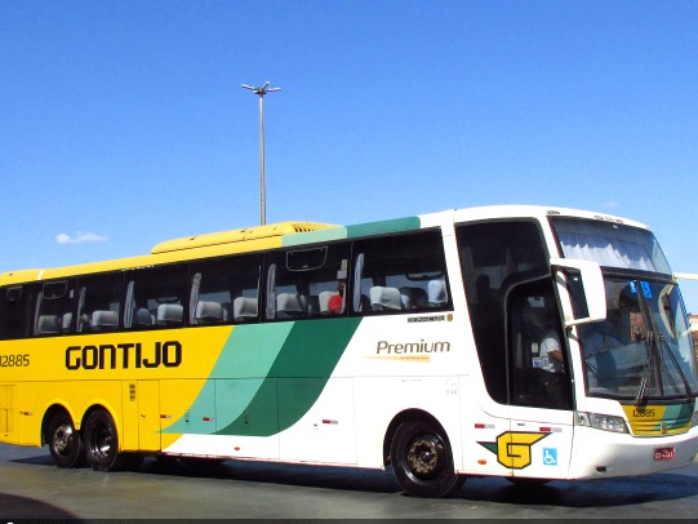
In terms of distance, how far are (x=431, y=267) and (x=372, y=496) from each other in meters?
3.20

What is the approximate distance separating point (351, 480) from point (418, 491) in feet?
10.3

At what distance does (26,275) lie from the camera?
20.8m

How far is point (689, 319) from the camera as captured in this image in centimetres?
1335

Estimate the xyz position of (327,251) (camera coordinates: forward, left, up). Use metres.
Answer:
(14.93, 0.31, 0.16)

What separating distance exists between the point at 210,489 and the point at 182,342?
279 centimetres

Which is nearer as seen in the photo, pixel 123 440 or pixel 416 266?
pixel 416 266

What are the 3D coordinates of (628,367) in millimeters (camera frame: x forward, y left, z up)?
(11989, -3211, -1206)

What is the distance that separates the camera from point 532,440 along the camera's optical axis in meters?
12.0

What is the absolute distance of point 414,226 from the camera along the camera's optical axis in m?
13.8

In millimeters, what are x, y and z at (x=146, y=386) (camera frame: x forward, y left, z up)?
(17859, 3442, -2116)

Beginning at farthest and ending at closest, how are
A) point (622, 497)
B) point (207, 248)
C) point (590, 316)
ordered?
point (207, 248) > point (622, 497) > point (590, 316)

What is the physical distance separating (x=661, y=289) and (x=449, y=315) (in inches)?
103

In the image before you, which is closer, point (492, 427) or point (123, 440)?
point (492, 427)

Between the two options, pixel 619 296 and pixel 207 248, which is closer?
pixel 619 296

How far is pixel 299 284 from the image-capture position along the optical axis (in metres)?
15.3

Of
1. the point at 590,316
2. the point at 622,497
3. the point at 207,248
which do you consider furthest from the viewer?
the point at 207,248

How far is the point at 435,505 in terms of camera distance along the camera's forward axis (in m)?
12.7

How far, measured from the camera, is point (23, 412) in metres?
20.5

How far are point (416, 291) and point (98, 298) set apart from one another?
760 centimetres

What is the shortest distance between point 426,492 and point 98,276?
841 centimetres

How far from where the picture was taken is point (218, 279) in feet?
54.8

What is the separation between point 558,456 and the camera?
1179cm
